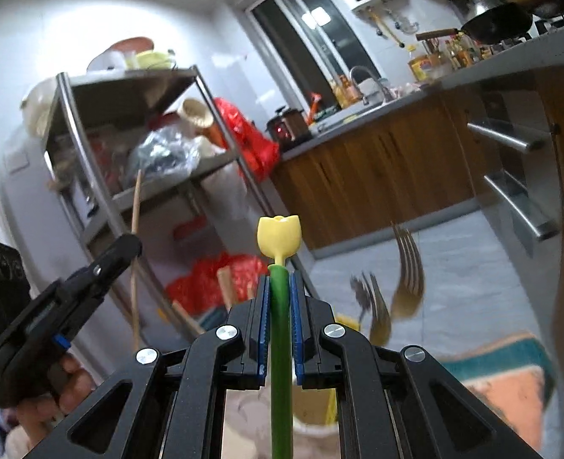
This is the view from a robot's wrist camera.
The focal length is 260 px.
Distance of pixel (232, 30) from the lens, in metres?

1.723m, roughly.

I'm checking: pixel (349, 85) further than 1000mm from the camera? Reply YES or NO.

YES

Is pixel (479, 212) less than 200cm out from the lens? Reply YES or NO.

YES

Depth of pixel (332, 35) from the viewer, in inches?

It's roughly 66.8in from the lens.

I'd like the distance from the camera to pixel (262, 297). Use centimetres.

10.2cm or so.

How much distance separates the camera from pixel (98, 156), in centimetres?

Roughly 60.9cm.

